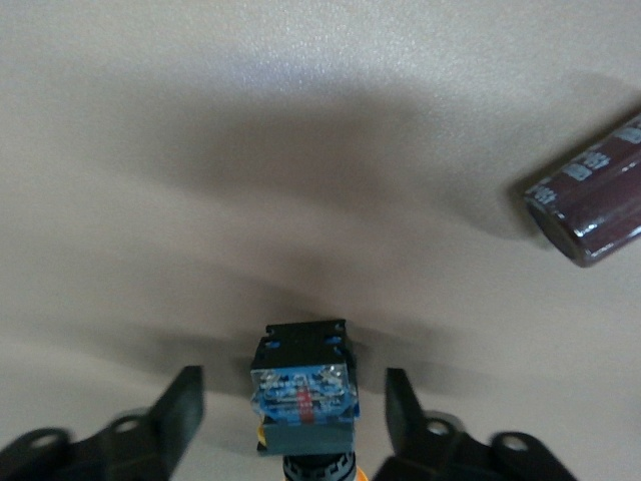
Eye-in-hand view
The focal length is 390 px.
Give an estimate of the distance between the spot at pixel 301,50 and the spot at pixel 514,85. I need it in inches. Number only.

3

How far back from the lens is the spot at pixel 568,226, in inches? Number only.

4

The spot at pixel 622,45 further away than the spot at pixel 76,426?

No.

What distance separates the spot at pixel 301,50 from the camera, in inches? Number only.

5

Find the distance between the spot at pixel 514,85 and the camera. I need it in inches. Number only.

5

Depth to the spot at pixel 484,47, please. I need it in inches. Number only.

5

